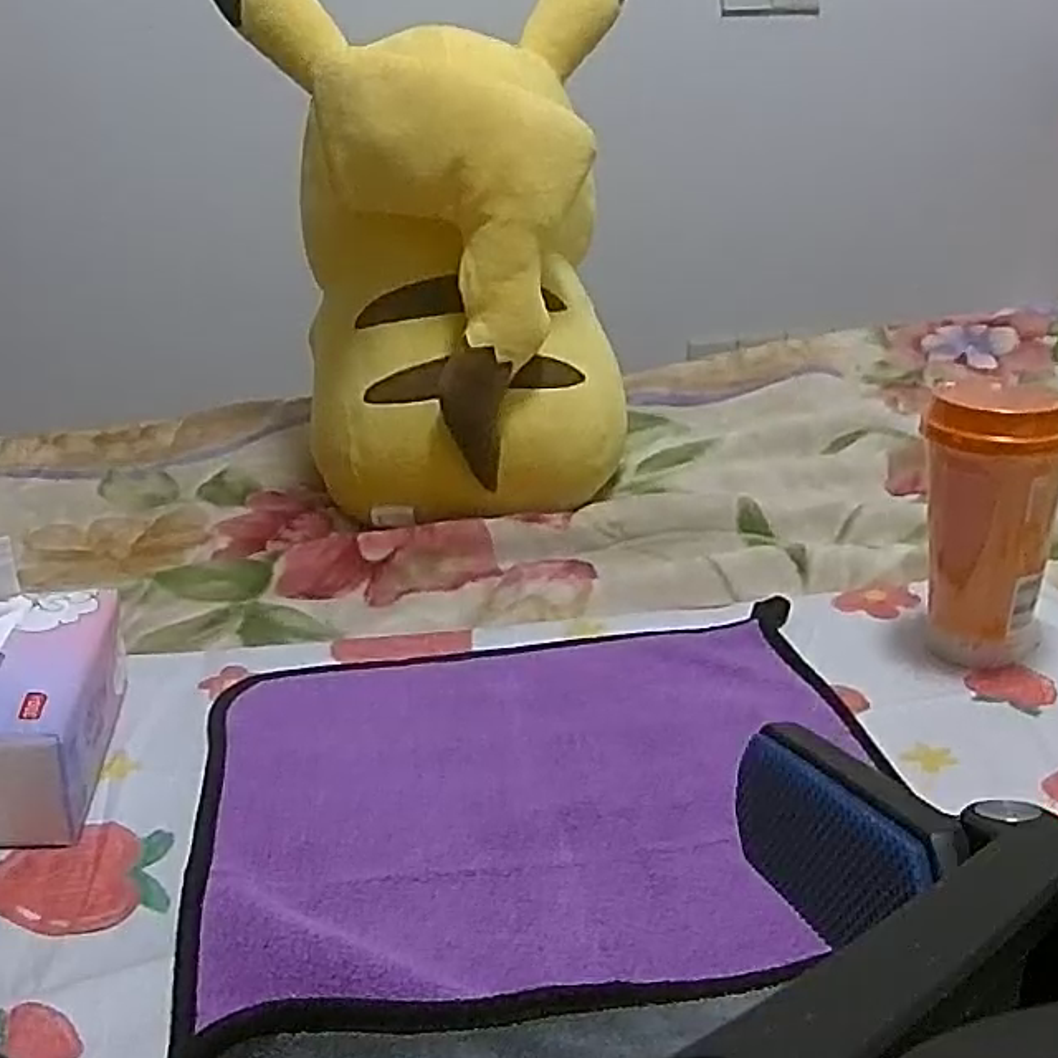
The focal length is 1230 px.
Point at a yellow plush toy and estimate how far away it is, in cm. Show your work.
Position in the image: (463, 361)
Edge pixels: (424, 25), (453, 515)
Apparent span = √((453 − 424)² + (515 − 25)²) = 491 px
True span ≈ 35.6 cm
Distance from the camera = focal length × true span ÷ apparent span = 1230 × 35.6 ÷ 491 = 89.2 cm
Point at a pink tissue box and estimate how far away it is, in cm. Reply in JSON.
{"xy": [22, 749], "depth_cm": 47.8}
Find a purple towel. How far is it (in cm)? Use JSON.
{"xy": [500, 824], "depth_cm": 48.3}
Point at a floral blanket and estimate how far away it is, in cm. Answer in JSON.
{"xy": [774, 458], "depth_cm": 94.3}
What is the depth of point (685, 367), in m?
1.179
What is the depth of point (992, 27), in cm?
179.4
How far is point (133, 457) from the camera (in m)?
1.095
